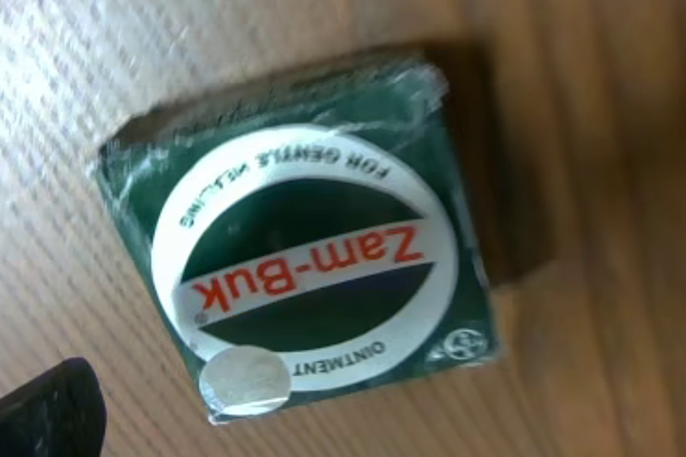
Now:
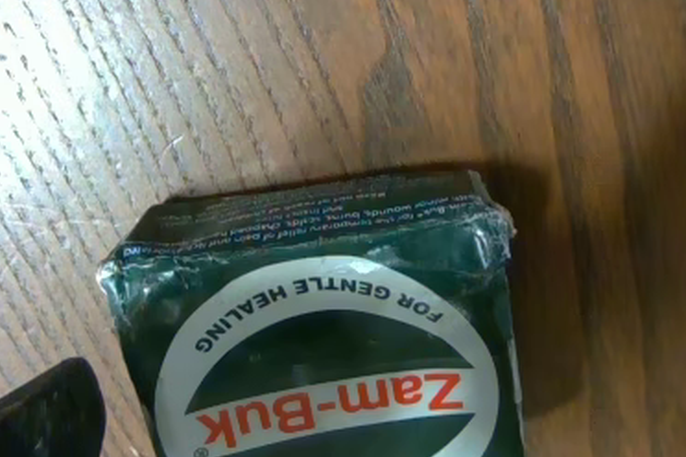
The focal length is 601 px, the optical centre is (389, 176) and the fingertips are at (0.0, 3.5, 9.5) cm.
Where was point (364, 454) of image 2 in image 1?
[344, 309]
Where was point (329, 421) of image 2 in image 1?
[307, 281]
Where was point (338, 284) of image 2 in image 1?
[293, 152]
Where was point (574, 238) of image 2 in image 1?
[556, 103]
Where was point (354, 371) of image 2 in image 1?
[322, 233]
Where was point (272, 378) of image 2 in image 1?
[250, 246]
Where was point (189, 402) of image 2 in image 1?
[182, 273]
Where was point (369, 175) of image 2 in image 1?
[356, 54]
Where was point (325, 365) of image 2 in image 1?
[295, 231]
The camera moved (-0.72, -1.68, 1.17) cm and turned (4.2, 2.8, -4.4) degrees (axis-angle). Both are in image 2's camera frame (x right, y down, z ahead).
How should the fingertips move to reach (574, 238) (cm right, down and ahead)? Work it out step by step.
Same point in image 1: (556, 103)
Lens distortion: small
Without the rotation = (556, 103) rotated by (-4.2, -2.8, 4.4) degrees = (527, 160)
Disparity in y = 160 − 238 = -78 px
Pixels from centre = 160 − 176 = -16 px
Depth = (focal length × move down − pixels from centre × move ahead) ÷ disparity = (601 × (-1.68) − (-16) × 1.17) ÷ (-78) = (-1009.68 − (-18.72)) ÷ (-78) = -990.96 ÷ (-78) = 12.7 cm
Right of the camera = (x − centre x) × depth ÷ focal length = (574 − 389) × 12.7 ÷ 601 = 3.9 cm
Down from the camera = (y − centre y) × depth ÷ focal length = (238 − 176) × 12.7 ÷ 601 = 1.3 cm
From the fingertips = (right, down, depth) − fingertips = (3.9, 1.3, 12.7) − (0.0, 3.5, 9.5) = (3.9, -2.2, 3.2) cm
Between the fingers? no
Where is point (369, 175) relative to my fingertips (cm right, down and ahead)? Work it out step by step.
Same point in image 1: (356, 54)
Lens distortion: small
Without the rotation = (356, 54) rotated by (-4.2, -2.8, 4.4) degrees = (335, 96)
Disparity in y = 96 − 175 = -79 px
Pixels from centre = 96 − 176 = -80 px
Depth = (focal length × move down − pixels from centre × move ahead) ÷ disparity = (601 × (-1.68) − (-80) × 1.17) ÷ (-79) = (-1009.68 − (-93.6)) ÷ (-79) = -916.08 ÷ (-79) = 11.6 cm
Right of the camera = (x − centre x) × depth ÷ focal length = (369 − 389) × 11.6 ÷ 601 = -0.4 cm
Down from the camera = (y − centre y) × depth ÷ focal length = (175 − 176) × 11.6 ÷ 601 = 0.0 cm
From the fingertips = (right, down, depth) − fingertips = (-0.4, 0.0, 11.6) − (0.0, 3.5, 9.5) = (-0.4, -3.5, 2.1) cm
Between the fingers? no
